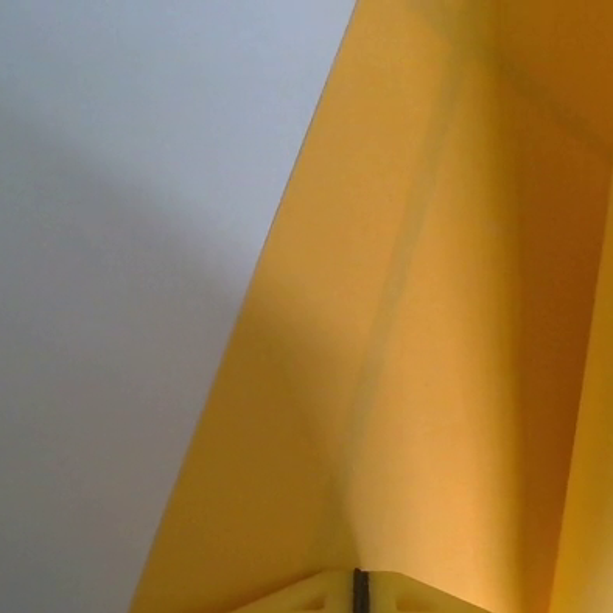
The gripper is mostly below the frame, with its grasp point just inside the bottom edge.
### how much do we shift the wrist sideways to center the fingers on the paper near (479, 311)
Right by 1.9 cm.

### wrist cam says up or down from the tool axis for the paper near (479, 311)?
Up.

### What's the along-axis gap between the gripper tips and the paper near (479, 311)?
2.7 cm.

